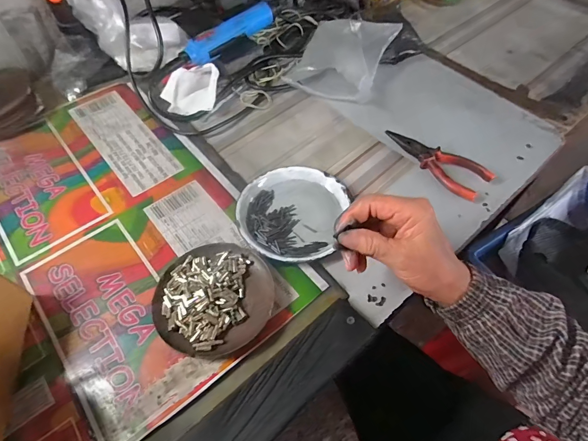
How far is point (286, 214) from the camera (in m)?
0.404
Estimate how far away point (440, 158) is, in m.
0.454
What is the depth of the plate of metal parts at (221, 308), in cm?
35.0
